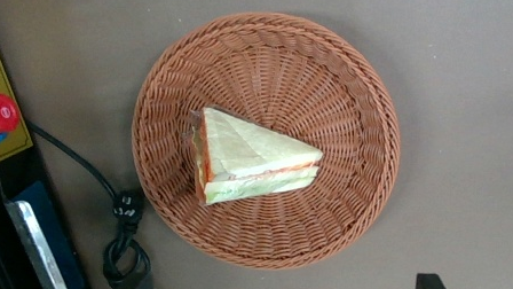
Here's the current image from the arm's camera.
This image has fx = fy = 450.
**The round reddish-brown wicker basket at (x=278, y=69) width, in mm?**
290 mm.

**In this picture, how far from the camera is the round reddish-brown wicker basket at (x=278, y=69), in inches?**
19.7 in.

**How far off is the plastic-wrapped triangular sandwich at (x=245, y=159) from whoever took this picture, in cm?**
44.2 cm.

